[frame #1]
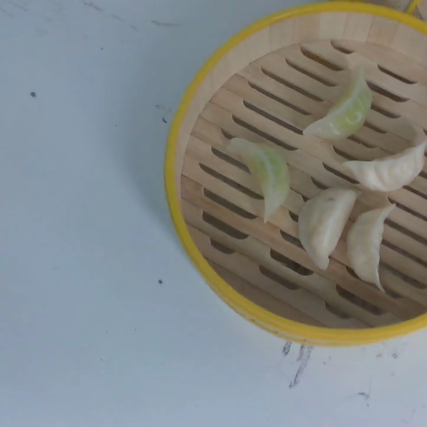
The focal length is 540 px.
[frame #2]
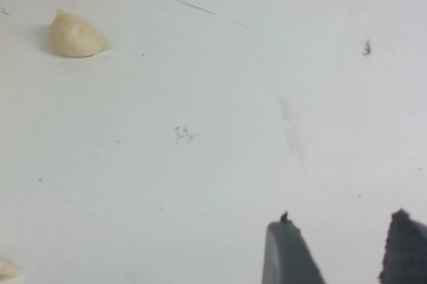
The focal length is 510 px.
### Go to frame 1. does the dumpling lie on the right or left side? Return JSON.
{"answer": "right"}

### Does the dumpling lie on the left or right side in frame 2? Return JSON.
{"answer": "left"}

